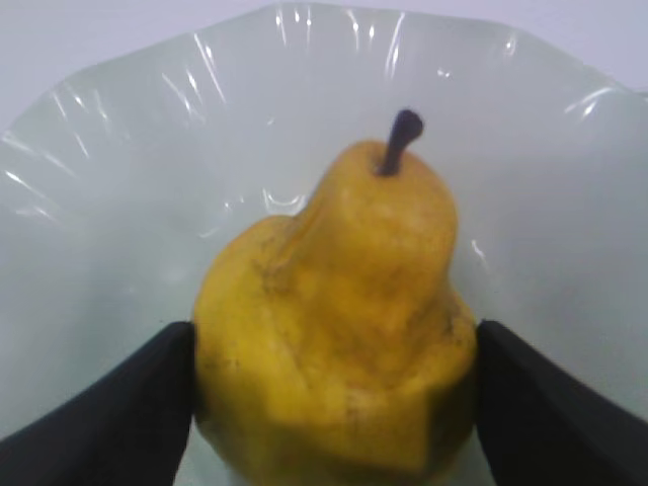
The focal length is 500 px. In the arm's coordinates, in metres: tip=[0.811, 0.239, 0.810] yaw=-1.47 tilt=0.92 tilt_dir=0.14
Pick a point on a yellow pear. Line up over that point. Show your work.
Yellow pear: pixel (334, 335)
Spot straight below the gripper: (334, 357)
Error right in the image ≈ 0.000 m
Error up in the image ≈ -0.006 m, after correcting for the viewing angle (in raw pixels, the point is above the landing spot)
Image right, in the arm's axes = (cos(yaw), sin(yaw)) = (cos(-1.47), sin(-1.47)) = (0.101, -0.995)
Image up, in the arm's axes = (-sin(yaw), cos(yaw)) = (0.995, 0.101)
Move = error right * image right + error up * image up = 0.000 * (0.101, -0.995) + (-0.006) * (0.995, 0.101) = (-0.006, -0.001) m
Goal = tip + move = (0.811, 0.239) + (-0.006, -0.001) = (0.805, 0.238) m
Distance to move = sqrt((-0.006)^2 + (-0.001)^2) = 0.006 m
Lined up before the move (within 0.02 m)? 0.006 < 0.02, so yes
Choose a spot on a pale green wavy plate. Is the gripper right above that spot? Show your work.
Pale green wavy plate: pixel (123, 182)
Spot straight below the gripper: (334, 357)
Error right in the image ≈ -0.069 m
Error up in the image ≈ 0.060 m
Image right, in the arm's axes = (cos(yaw), sin(yaw)) = (cos(-1.47), sin(-1.47)) = (0.101, -0.995)
Image up, in the arm's axes = (-sin(yaw), cos(yaw)) = (0.995, 0.101)
Move = error right * image right + error up * image up = -0.069 * (0.101, -0.995) + 0.060 * (0.995, 0.101) = (0.053, 0.075) m
Goal = tip + move = (0.811, 0.239) + (0.053, 0.075) = (0.864, 0.314) m
Distance to move = sqrt(0.053^2 + 0.075^2) = 0.092 m
Lined up (within 0.02 m)? 0.092 >= 0.02, so no
